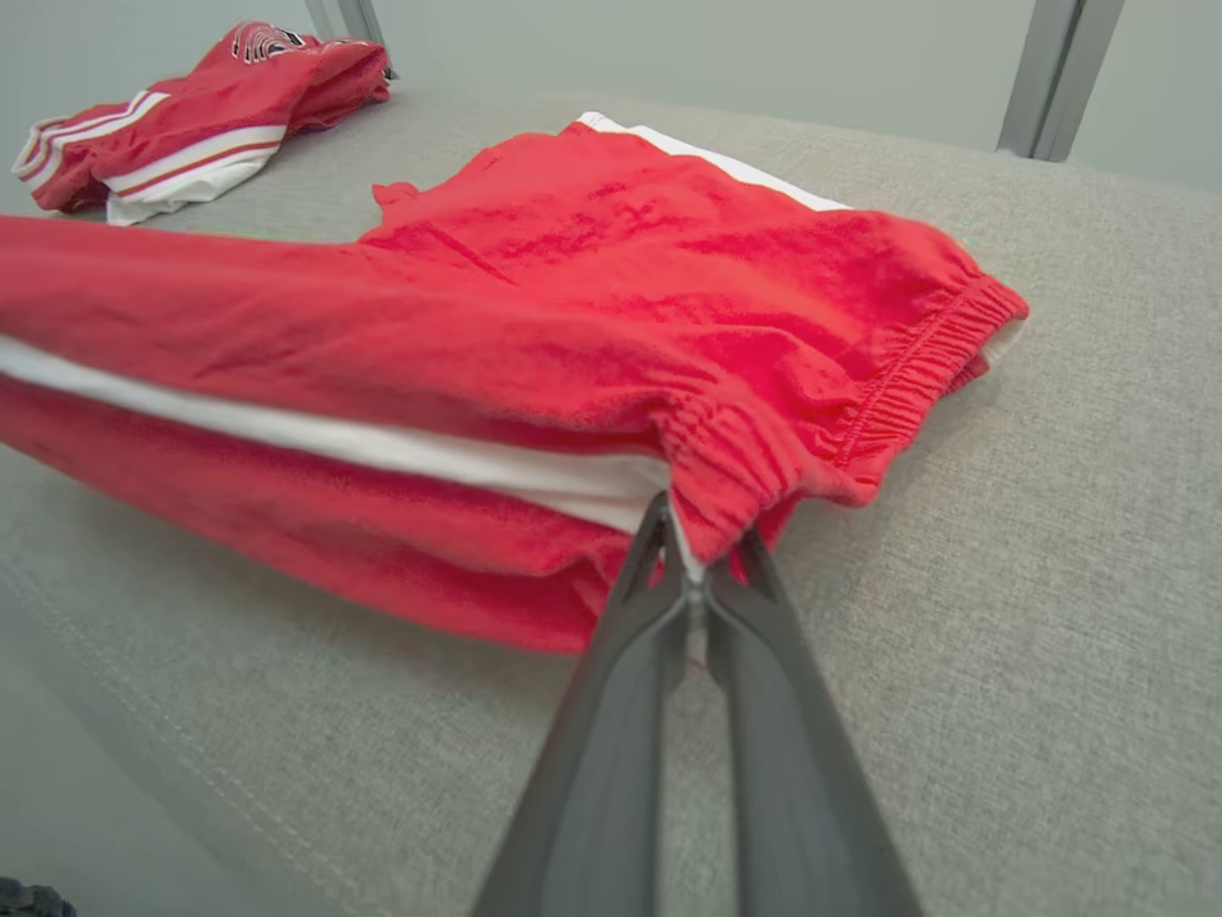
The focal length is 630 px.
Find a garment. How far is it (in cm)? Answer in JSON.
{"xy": [152, 154], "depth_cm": 37.4}
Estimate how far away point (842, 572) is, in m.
0.184
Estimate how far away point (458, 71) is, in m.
0.970
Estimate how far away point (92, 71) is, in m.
0.679
